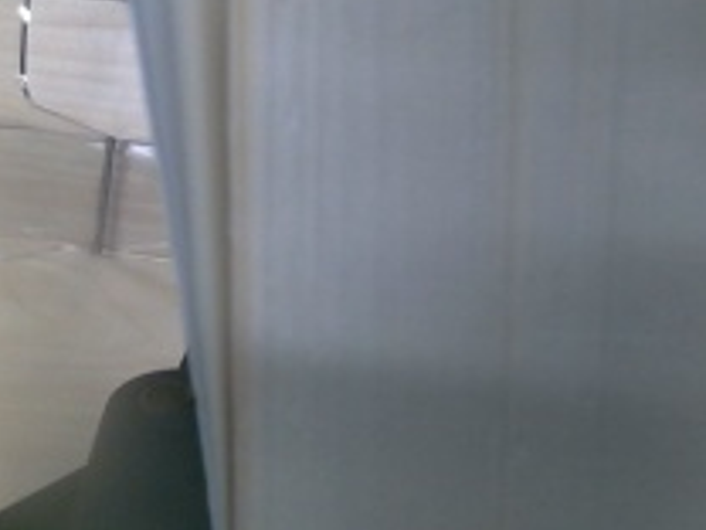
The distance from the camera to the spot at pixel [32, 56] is 0.286 metres.
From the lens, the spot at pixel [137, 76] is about 0.283 metres away.
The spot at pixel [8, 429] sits 0.295 metres from the camera.
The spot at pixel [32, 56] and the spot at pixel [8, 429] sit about 0.148 metres from each other.
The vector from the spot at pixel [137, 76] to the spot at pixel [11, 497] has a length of 0.174 metres.
